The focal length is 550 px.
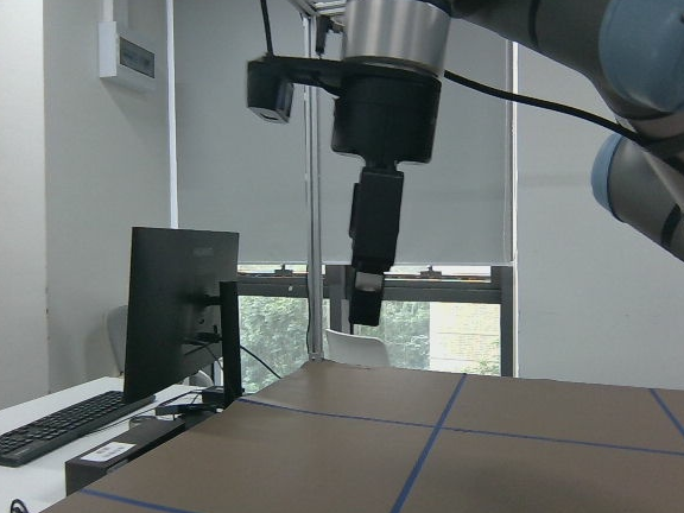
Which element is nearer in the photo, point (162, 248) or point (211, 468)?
point (211, 468)

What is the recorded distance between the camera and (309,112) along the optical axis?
1.426m

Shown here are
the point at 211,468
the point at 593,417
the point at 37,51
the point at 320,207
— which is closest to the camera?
the point at 211,468

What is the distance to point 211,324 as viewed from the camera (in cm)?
128.7

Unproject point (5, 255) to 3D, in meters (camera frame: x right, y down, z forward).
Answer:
(-1.341, -0.002, 2.204)

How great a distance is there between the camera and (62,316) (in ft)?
7.318

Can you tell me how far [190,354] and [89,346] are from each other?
4.572ft

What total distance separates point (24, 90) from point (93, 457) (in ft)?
5.974

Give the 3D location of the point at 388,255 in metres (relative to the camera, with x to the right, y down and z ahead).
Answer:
(0.032, 0.000, 0.371)

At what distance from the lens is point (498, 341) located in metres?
2.675

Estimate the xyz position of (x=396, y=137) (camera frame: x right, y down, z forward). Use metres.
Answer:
(0.037, -0.082, 0.377)

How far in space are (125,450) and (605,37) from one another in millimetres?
926

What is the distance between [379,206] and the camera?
1.211ft

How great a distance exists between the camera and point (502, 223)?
247.7cm

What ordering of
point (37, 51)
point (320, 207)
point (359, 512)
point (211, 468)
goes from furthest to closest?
point (37, 51) > point (320, 207) > point (211, 468) > point (359, 512)

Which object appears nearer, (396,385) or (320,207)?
(396,385)

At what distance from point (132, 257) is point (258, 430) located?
0.377 m

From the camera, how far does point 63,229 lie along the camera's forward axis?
2.242 meters

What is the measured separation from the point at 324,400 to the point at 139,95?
7.025 feet

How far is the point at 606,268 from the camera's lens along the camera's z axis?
2.300m

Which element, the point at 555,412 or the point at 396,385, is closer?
the point at 555,412

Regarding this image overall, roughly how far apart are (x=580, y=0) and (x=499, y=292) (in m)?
2.396

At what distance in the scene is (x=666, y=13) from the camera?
325mm
